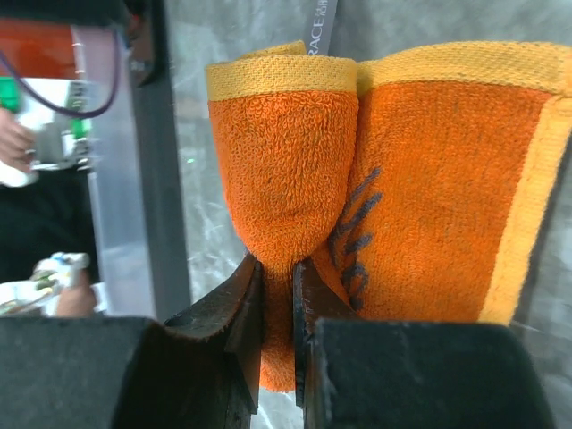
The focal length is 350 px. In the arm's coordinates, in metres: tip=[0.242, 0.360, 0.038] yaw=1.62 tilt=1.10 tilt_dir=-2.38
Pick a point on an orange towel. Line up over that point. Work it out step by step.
Orange towel: at (429, 188)
Going straight down, the gripper lands at: (327, 247)
Error right in the image ≈ 0.061 m
Error up in the image ≈ 0.032 m
Image right, in the arm's axes = (cos(yaw), sin(yaw)) = (cos(1.62), sin(1.62)) = (-0.049, 0.999)
Image up, in the arm's axes = (-sin(yaw), cos(yaw)) = (-0.999, -0.049)
Move = error right * image right + error up * image up = 0.061 * (-0.049, 0.999) + 0.032 * (-0.999, -0.049) = (-0.035, 0.059) m
New position = tip + move = (0.242, 0.360) + (-0.035, 0.059) = (0.207, 0.419) m
Length of the move = sqrt((-0.035)^2 + 0.059^2) = 0.069 m
Already lined up (within 0.02 m)? 0.069 >= 0.02, so no
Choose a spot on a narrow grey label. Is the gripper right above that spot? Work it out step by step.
Narrow grey label: at (319, 27)
Going straight down, the gripper lands at: (327, 247)
Error right in the image ≈ 0.005 m (measured parallel to the ground, though from here the point appears left of the landing spot)
Error up in the image ≈ 0.094 m
Image right, in the arm's axes = (cos(yaw), sin(yaw)) = (cos(1.62), sin(1.62)) = (-0.049, 0.999)
Image up, in the arm's axes = (-sin(yaw), cos(yaw)) = (-0.999, -0.049)
Move = error right * image right + error up * image up = 0.005 * (-0.049, 0.999) + 0.094 * (-0.999, -0.049) = (-0.094, 0.000) m
New position = tip + move = (0.242, 0.360) + (-0.094, 0.000) = (0.148, 0.360) m
Length of the move = sqrt((-0.094)^2 + 0.000^2) = 0.094 m
Lined up (within 0.02 m)? 0.094 >= 0.02, so no
